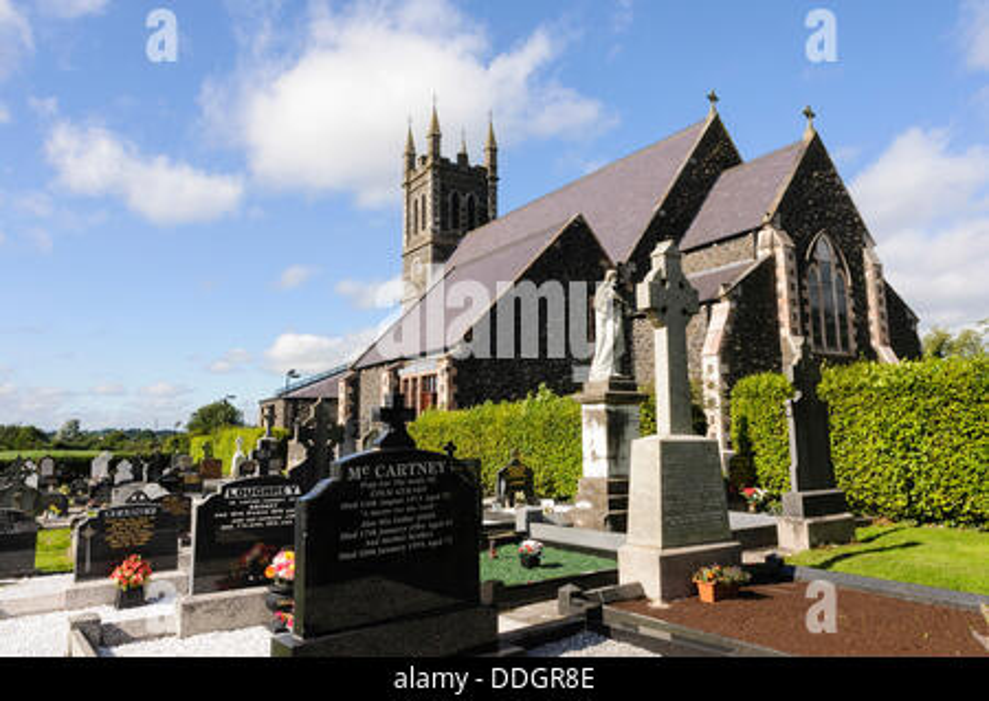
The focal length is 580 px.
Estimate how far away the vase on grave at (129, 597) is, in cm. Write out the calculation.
Edges: (114, 599), (145, 595)
True size: about 40.2 cm
Apparent size = sqrt((145 - 114)^2 + (599 - 595)^2) = 31 px
Depth = focal length * true size / apparent size = 580 * 40.2 / 31 = 752.1 cm
